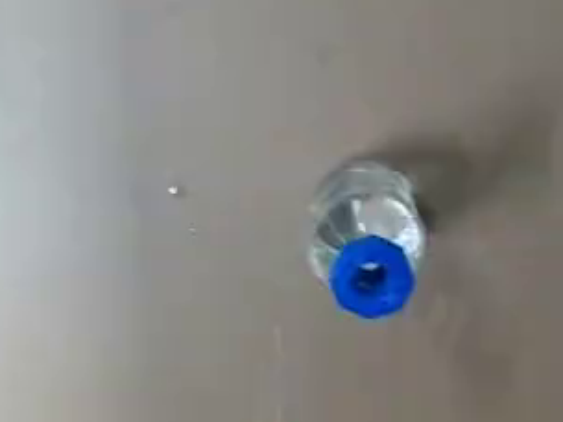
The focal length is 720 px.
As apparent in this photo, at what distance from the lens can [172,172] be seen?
403 mm

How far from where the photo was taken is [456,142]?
38.9 cm

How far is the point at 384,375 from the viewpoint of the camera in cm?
43.9

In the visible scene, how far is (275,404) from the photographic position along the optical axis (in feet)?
1.48

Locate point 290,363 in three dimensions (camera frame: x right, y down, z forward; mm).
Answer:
(6, 95, 440)

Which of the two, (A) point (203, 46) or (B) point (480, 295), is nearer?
(A) point (203, 46)

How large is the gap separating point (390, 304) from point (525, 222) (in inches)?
5.41

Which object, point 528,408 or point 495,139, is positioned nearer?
point 495,139

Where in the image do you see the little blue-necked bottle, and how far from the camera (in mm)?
[368,233], 326 mm

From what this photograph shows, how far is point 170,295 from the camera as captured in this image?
42.9 cm

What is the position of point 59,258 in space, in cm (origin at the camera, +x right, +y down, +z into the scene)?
(-13.1, 2.9, 42.5)

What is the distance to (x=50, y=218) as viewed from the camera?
1.364ft

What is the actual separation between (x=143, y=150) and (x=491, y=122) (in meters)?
0.19

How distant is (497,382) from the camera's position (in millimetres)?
437

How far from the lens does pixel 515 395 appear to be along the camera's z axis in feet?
1.44

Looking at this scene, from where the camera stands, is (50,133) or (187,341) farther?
(187,341)

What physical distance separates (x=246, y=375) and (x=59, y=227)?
5.67 inches
